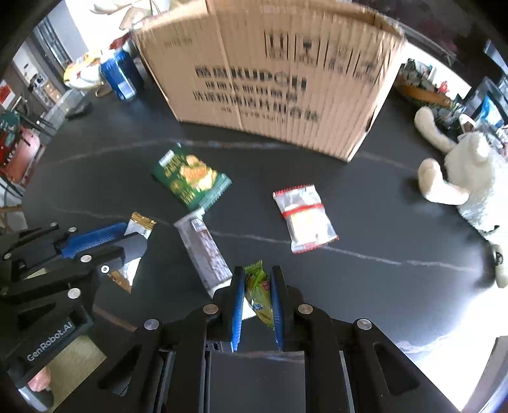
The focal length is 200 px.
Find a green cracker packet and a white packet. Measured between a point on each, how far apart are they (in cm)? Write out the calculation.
Green cracker packet: pixel (198, 185), depth ≈ 19.1 cm
White packet: pixel (309, 225), depth ≈ 17.1 cm
Gap in the image plane ≈ 11.4 cm
Depth gap = 19.1 - 17.1 = 2.0 cm
Distance = √(gap in the image plane² + depth gap²) = √(11.4² + 2.0²) = 11.6 cm
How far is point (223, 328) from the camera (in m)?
0.070
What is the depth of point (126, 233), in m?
0.122
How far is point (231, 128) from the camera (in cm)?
22.4
